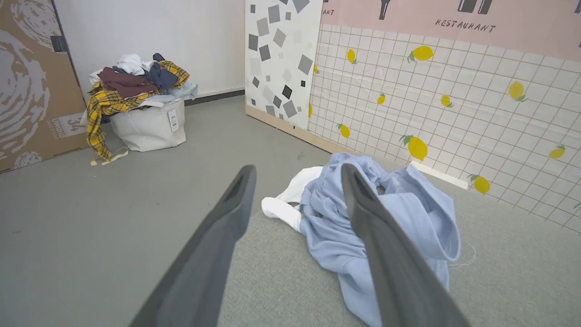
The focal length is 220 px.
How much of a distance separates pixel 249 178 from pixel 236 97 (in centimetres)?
206.4

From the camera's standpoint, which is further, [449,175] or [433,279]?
[449,175]

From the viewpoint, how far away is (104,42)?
3.947 ft

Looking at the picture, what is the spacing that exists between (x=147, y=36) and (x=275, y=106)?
2.960 feet

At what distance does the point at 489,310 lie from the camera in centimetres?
22.7

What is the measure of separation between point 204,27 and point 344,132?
4.151 ft

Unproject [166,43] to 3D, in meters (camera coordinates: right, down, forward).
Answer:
(-0.812, -0.739, 1.437)

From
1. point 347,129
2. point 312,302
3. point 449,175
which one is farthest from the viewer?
point 347,129

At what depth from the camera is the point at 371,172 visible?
0.35 meters

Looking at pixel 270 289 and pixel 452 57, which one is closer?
pixel 270 289

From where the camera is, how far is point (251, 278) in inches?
10.44

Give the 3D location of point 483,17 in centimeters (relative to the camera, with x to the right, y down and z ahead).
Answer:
(61.5, -43.9, 66.8)

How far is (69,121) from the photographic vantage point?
1.02m

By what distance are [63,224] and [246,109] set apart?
1136 mm

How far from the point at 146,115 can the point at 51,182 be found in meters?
0.49

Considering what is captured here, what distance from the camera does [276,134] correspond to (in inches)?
56.15

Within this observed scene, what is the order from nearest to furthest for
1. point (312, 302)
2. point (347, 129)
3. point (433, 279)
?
1. point (433, 279)
2. point (312, 302)
3. point (347, 129)

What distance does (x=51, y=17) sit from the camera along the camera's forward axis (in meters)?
0.82

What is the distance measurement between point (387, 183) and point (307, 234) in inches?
6.81

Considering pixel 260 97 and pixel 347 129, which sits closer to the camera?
pixel 347 129

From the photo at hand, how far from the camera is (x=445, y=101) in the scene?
0.82 m

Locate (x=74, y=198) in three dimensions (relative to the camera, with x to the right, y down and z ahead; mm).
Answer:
(-847, 171, 838)

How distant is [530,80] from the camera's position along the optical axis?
64.6cm
